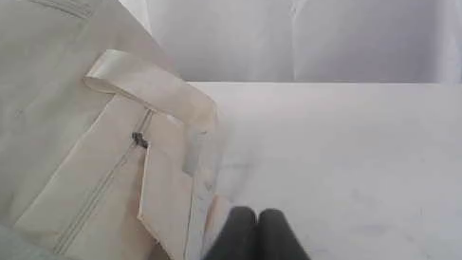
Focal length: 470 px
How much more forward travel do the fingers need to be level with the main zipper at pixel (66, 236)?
Around 16.4 centimeters
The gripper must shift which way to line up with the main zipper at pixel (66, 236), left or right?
Left
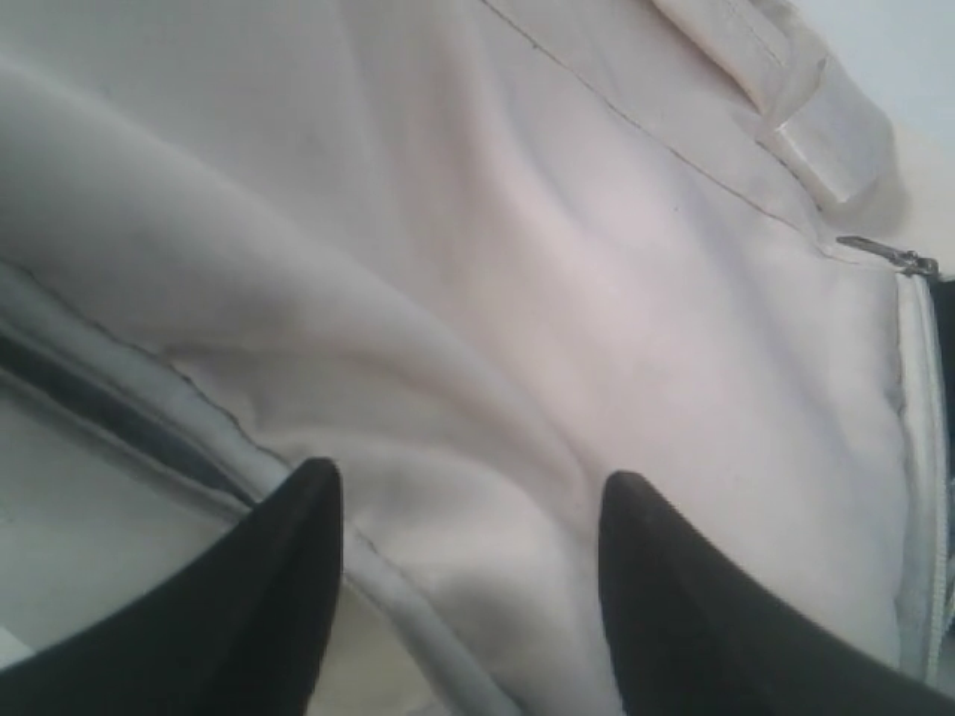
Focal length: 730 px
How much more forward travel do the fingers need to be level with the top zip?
Around 14.2 centimeters
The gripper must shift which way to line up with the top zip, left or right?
Right
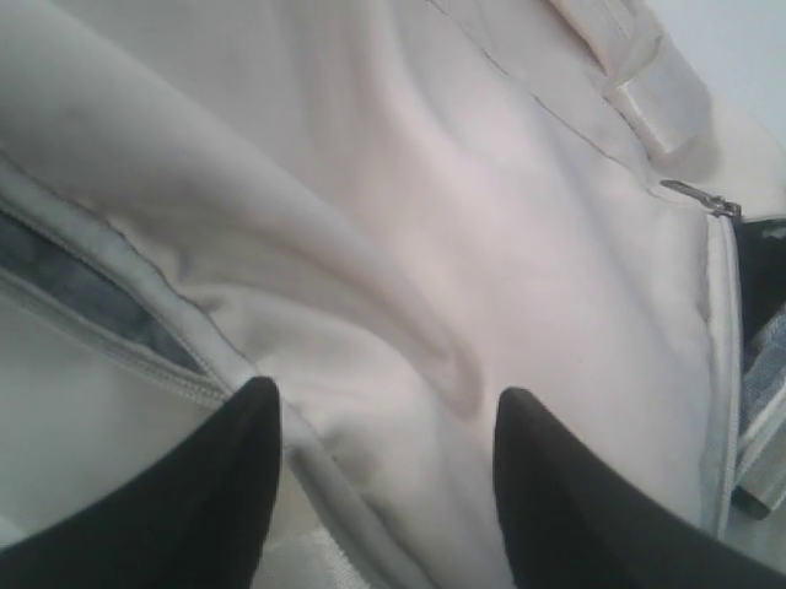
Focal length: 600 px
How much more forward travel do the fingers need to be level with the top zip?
Around 14.5 centimeters
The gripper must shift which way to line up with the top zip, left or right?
Right
